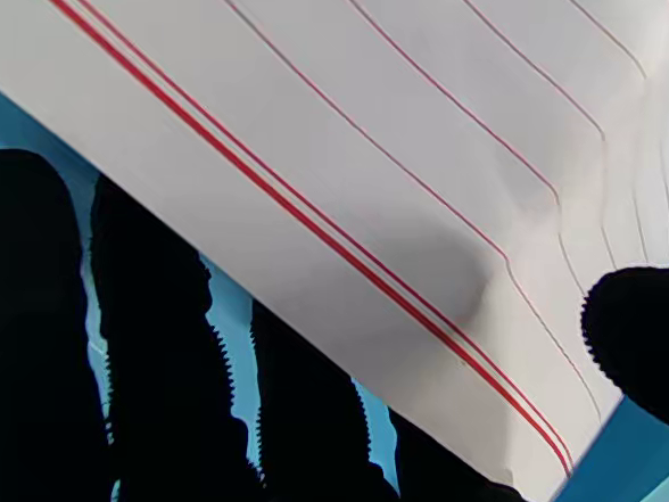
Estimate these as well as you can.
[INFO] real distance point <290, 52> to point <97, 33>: 1.3 inches
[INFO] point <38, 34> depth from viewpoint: 3.7 inches
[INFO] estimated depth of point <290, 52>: 4.4 inches
